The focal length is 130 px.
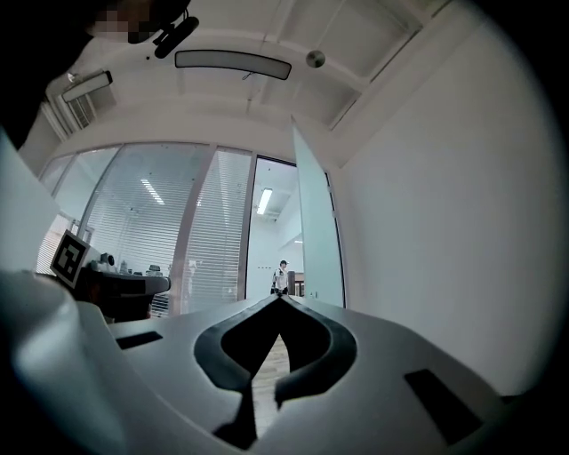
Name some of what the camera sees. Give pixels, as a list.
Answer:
- door pane [317, 234]
- standing person [282, 278]

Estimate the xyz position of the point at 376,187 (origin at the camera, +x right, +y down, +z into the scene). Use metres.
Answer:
(0.927, -0.409, 1.154)

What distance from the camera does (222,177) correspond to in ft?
3.63

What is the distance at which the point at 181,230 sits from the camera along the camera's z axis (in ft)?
2.77

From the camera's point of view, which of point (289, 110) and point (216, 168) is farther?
point (289, 110)

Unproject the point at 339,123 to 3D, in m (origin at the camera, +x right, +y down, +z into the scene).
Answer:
(0.975, -1.845, 1.905)

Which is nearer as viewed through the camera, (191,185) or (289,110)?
(191,185)

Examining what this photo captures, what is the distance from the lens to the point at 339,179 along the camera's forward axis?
1610mm

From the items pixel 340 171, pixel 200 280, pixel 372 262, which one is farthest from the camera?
pixel 340 171

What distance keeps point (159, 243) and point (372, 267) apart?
5.835 ft

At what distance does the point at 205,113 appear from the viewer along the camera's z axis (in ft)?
4.36

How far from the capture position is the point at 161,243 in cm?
77.1

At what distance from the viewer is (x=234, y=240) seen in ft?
3.18

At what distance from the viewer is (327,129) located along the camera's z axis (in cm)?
212.7

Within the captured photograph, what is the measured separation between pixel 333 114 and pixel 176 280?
123.58 inches

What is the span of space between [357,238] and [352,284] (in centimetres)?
48.4

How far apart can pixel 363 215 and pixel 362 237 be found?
23.5 centimetres

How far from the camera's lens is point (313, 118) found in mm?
2032
